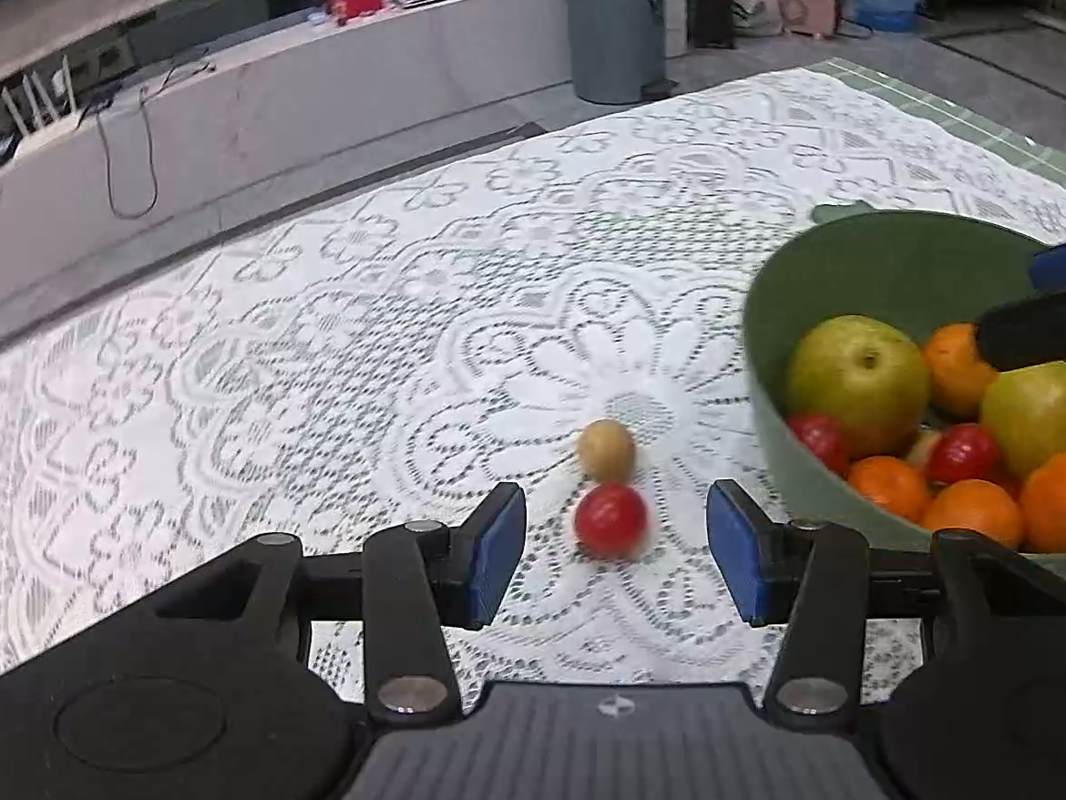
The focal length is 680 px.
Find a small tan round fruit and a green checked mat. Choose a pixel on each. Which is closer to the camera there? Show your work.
Small tan round fruit: at (608, 449), depth ≈ 28.8 cm
Green checked mat: at (1049, 161), depth ≈ 53.4 cm
Compare the depths: 28.8 < 53.4
Closer to the camera: small tan round fruit
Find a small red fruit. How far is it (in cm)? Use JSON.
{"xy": [609, 520], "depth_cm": 25.8}
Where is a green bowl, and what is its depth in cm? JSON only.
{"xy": [867, 265], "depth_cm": 31.5}
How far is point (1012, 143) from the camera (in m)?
0.559
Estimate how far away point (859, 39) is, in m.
2.130
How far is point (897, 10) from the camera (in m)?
2.191
